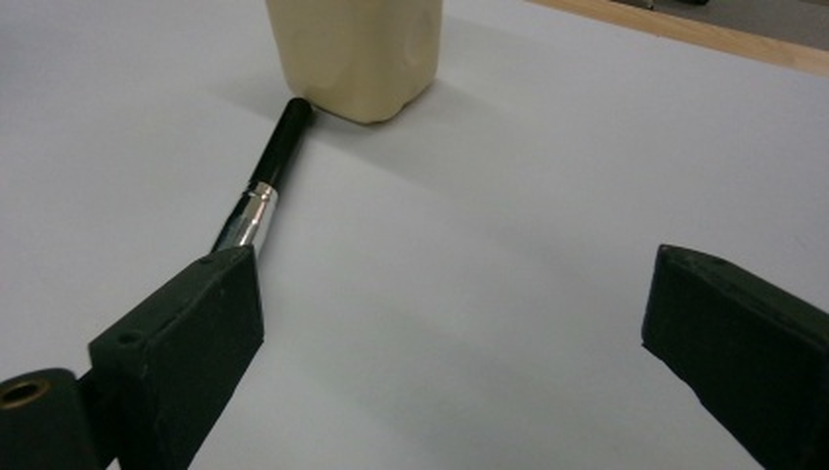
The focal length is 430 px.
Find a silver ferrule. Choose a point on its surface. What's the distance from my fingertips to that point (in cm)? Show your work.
Where the fingertips would meet: pixel (447, 259), depth ~ 11.2 cm
Silver ferrule: pixel (243, 232), depth ~ 19.2 cm
Forward = object depth - fingertip depth = 19.2 - 11.2 = 8.0 cm
Right of the fingertips ~ -8.6 cm
Down from the fingertips ~ -0.8 cm
Straight-line distance = sqrt(forward**2 + right**2 + down**2) = sqrt(8.0**2 + (-8.6)**2 + (-0.8)**2) = 11.8 cm
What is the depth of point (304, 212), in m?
0.218
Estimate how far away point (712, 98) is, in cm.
28.2
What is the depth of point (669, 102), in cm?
28.0
